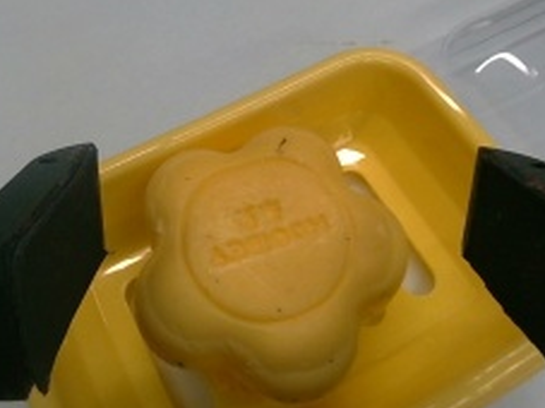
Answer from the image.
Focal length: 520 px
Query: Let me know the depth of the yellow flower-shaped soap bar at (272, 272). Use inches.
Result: Approximately 4.4 in.
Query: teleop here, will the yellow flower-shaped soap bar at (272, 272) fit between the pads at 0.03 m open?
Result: Nope.
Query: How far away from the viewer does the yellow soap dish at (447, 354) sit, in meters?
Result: Approximately 0.135 m.
